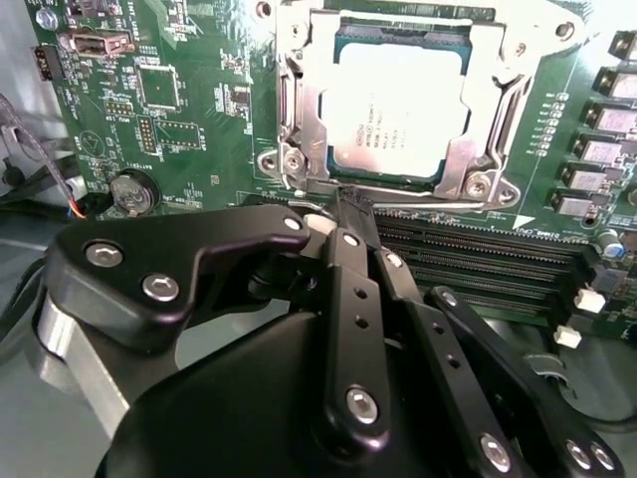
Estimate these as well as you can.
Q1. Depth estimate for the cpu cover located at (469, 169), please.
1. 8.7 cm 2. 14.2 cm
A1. 2

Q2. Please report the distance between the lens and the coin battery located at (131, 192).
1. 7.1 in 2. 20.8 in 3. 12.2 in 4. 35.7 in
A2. 1

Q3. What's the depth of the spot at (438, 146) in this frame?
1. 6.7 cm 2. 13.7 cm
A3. 2

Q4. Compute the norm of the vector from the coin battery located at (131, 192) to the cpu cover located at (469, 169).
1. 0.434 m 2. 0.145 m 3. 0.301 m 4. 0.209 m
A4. 2

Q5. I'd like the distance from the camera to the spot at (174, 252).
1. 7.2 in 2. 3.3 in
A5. 2

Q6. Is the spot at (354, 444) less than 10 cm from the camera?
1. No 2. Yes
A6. 2

